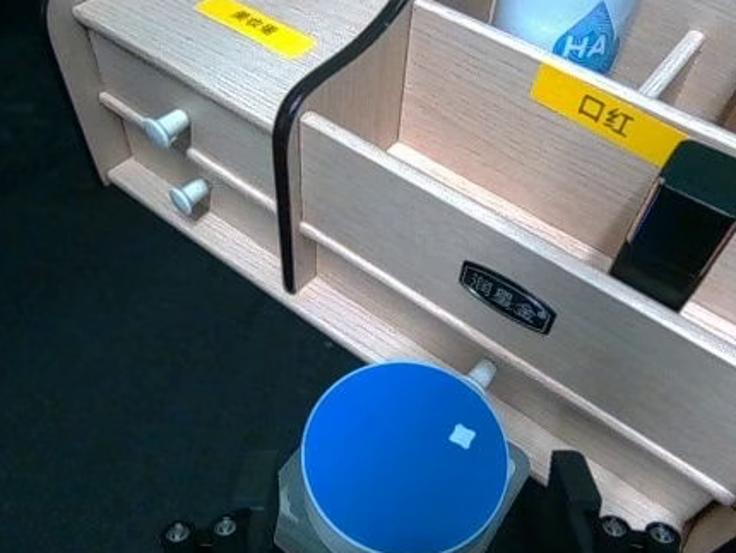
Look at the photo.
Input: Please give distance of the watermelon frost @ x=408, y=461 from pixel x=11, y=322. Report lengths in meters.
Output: I get 0.169 meters.
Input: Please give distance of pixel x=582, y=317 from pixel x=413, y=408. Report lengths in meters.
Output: I get 0.051 meters.
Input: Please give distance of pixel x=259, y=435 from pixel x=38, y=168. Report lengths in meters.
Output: I get 0.170 meters.
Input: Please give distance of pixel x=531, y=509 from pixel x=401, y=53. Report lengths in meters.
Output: I get 0.159 meters.
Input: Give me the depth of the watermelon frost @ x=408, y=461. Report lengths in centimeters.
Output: I'd say 17.2 centimeters.
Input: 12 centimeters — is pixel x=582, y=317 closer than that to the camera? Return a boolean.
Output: False
